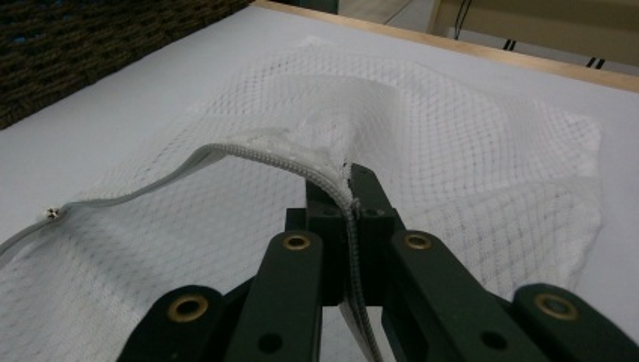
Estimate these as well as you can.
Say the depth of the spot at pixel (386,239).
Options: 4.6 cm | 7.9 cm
7.9 cm

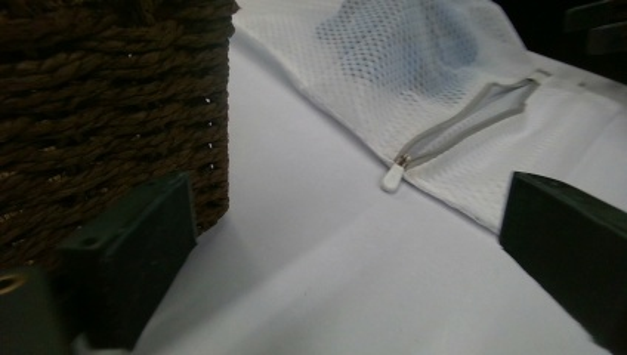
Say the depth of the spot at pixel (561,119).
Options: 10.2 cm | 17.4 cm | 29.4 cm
29.4 cm

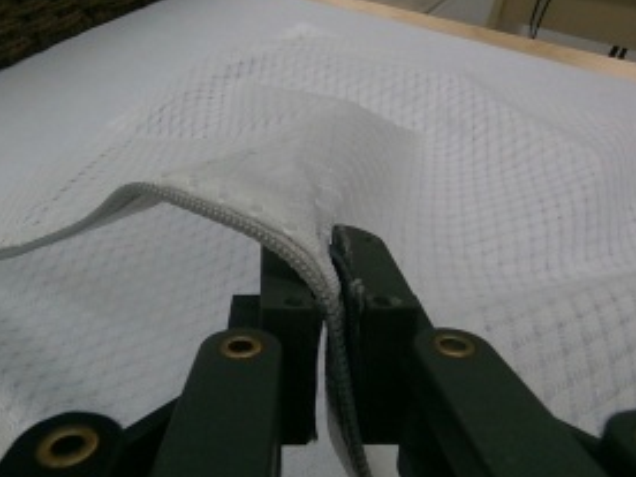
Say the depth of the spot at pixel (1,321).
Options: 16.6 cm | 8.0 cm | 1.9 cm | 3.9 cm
16.6 cm

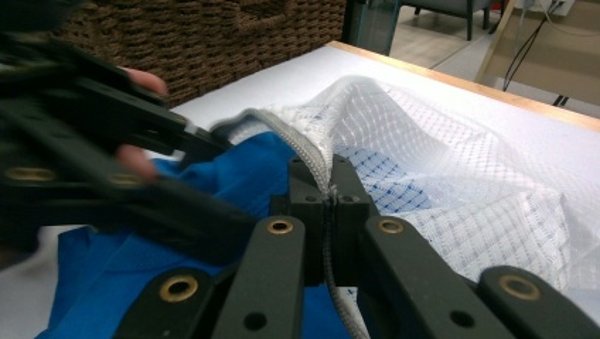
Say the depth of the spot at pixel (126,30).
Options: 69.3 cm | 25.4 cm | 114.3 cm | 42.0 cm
25.4 cm

